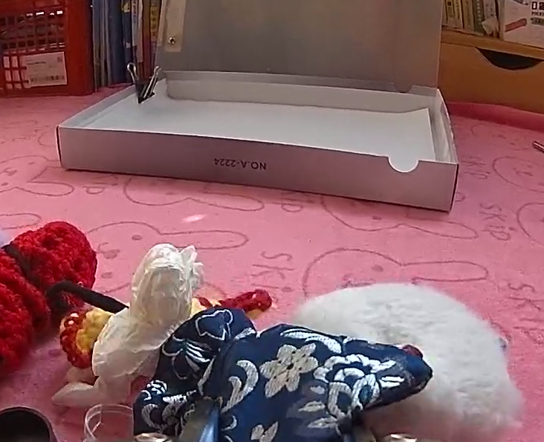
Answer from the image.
How far is the surface at (77, 101) located from the surface at (173, 24)? [millimeters]
=> 145 mm
Now determine: the surface at (62, 252) or the surface at (478, 285), which is farther from the camera?
=> the surface at (478, 285)
Taking the surface at (247, 438) as the closer one, how much farther is the surface at (335, 267)? [millimeters]
=> 183 mm
Tell me which of the surface at (49, 172) and the surface at (173, 24) is more distant from the lens.
=> the surface at (173, 24)
Is distance camera to the surface at (77, 101) smaller than 800 mm? Reply YES or NO.
=> YES
If you stretched a string from the surface at (247, 438) straight to the surface at (335, 267), how long would it be? [millimeters]
=> 189 mm
